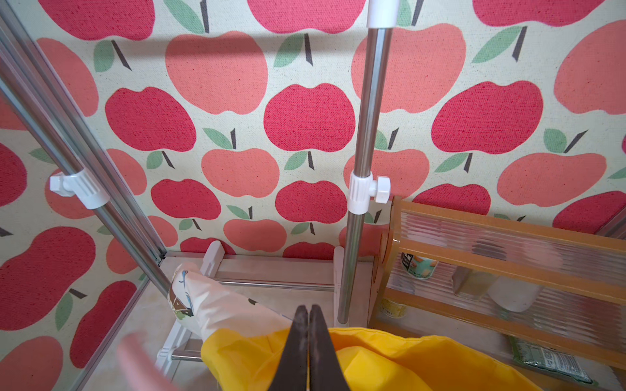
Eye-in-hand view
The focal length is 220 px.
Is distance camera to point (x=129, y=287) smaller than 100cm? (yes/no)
Yes.

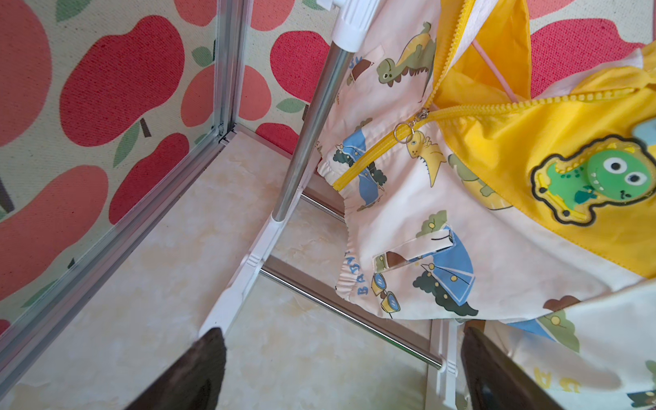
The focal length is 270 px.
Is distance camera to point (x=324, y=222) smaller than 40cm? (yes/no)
No.

